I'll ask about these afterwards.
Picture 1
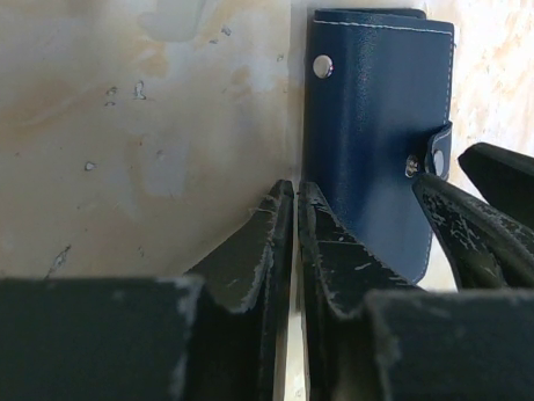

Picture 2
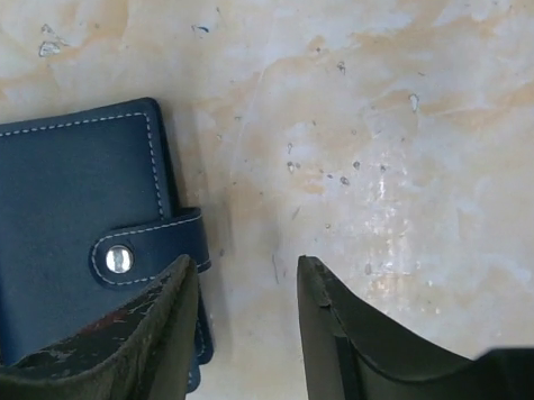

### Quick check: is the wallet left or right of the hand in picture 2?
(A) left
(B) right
A

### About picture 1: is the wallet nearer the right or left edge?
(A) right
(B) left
A

